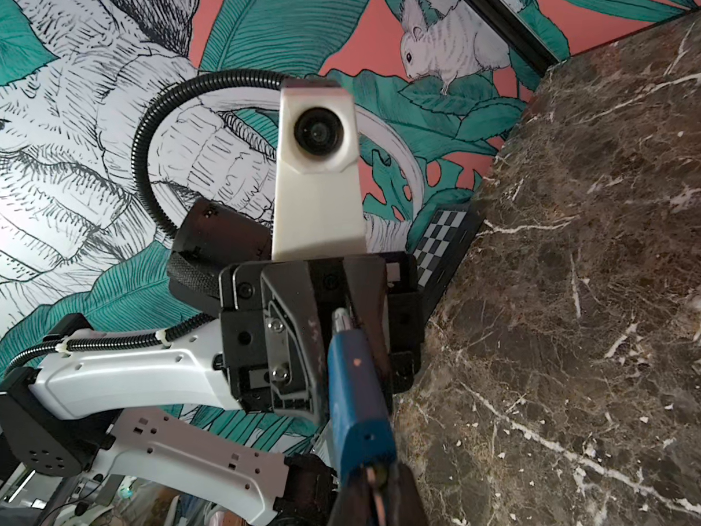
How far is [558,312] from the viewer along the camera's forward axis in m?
0.422

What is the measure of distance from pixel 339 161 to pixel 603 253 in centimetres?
36.2

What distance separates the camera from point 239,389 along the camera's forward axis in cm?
20.2

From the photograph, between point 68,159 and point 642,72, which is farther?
point 68,159

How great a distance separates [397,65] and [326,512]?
2.231 feet

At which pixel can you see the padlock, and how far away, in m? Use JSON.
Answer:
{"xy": [354, 402], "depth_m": 0.094}

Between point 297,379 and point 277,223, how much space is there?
73mm

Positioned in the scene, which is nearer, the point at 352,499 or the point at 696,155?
the point at 352,499

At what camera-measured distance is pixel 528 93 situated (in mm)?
777

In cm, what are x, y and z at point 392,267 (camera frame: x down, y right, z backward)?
(0.3, 2.3, -20.9)

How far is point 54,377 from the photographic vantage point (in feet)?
1.114

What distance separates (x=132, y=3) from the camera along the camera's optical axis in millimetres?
623

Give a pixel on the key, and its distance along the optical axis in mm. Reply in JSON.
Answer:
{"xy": [376, 489], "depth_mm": 80}

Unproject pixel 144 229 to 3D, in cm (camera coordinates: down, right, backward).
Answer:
(-5.4, -35.0, -69.1)

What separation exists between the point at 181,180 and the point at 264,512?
0.501 m

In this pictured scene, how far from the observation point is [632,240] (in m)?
0.382

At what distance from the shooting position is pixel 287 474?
475mm

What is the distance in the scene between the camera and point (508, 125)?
781 mm

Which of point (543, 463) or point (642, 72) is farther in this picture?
point (642, 72)
